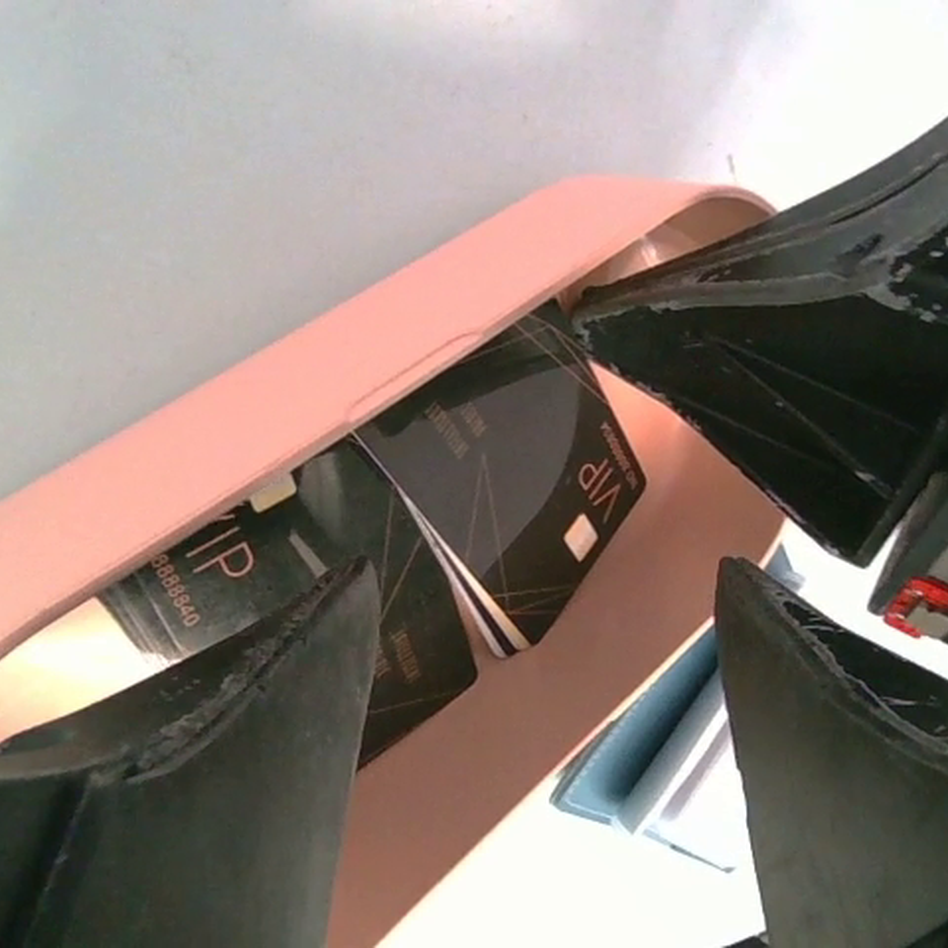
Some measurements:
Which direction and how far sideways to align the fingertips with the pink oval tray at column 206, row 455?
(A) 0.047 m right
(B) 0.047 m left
B

